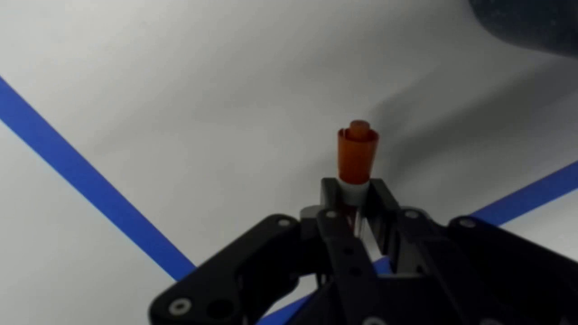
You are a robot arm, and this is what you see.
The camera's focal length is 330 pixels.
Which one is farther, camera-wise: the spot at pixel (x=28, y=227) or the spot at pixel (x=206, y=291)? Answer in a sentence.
The spot at pixel (x=28, y=227) is farther.
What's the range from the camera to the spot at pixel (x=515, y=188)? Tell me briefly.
About 248 mm.
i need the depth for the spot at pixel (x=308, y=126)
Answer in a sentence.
The spot at pixel (x=308, y=126) sits about 222 mm away.
